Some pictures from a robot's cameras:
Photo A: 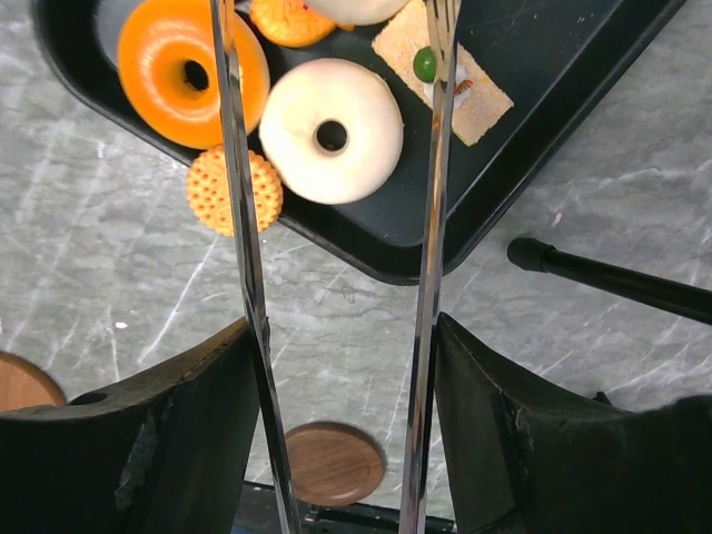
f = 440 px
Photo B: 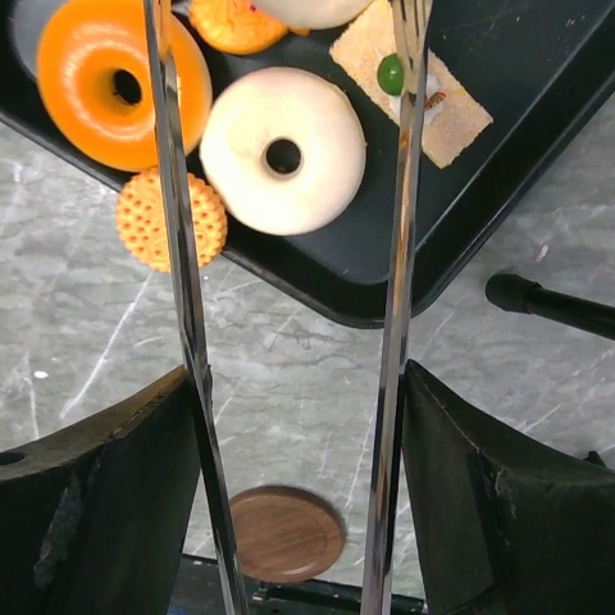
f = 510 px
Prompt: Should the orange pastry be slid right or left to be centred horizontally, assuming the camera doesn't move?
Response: right

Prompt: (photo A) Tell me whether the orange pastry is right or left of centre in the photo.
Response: left

